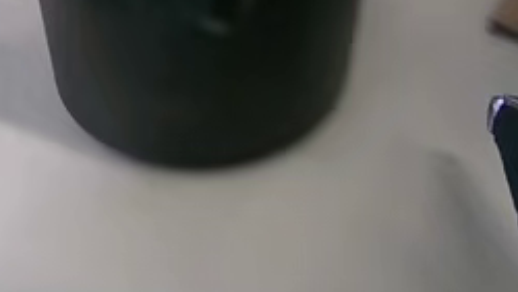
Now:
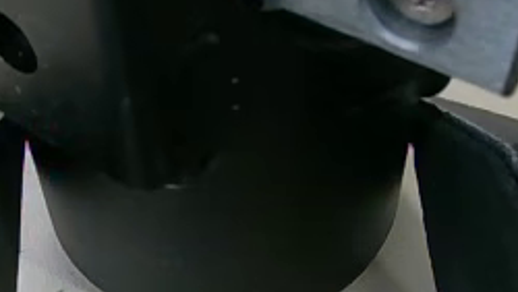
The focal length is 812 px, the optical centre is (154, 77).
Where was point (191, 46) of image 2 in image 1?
moved
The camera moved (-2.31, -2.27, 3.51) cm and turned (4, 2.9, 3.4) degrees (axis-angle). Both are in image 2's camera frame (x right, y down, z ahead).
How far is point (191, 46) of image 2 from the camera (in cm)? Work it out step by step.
Match in image 1: it moved, so can't triangulate
Depth by eye ≈ 6.4 cm
